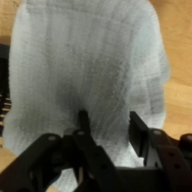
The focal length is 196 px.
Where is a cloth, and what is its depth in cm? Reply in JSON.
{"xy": [71, 61], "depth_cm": 13.7}
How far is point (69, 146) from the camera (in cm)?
11.9
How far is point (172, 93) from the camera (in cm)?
35.7
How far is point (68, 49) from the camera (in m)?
0.135
